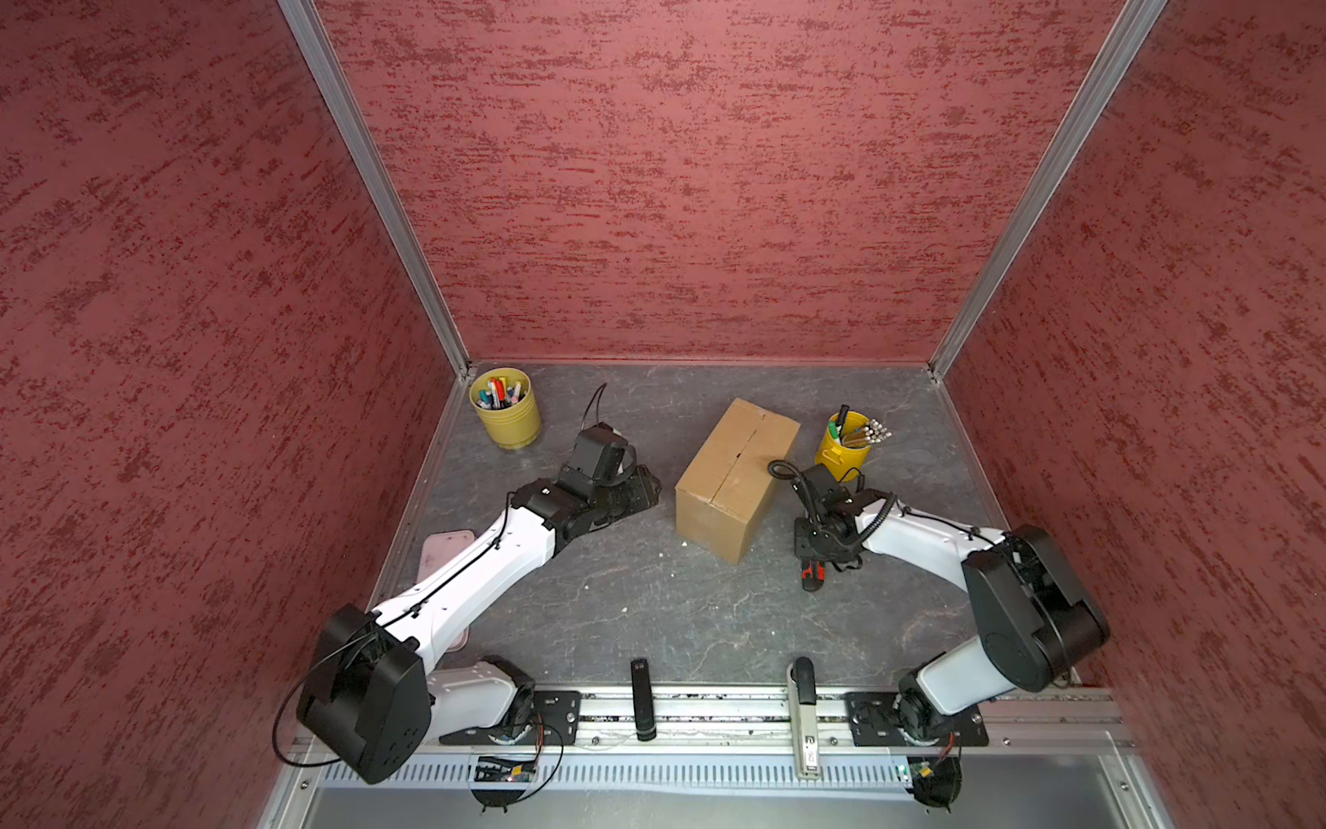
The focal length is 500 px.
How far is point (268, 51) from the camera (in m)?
0.685
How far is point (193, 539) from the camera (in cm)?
57.6
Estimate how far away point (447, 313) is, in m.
1.150
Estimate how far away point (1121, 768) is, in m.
0.726
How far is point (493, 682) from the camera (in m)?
0.619
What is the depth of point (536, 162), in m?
0.878
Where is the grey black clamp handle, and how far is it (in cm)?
(801, 671), 75.0 cm
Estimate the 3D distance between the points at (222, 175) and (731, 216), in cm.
74.6
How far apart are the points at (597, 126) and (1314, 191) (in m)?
0.902
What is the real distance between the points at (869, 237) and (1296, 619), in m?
0.787
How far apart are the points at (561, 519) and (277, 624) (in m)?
0.483
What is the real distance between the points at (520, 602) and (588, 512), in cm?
36.9
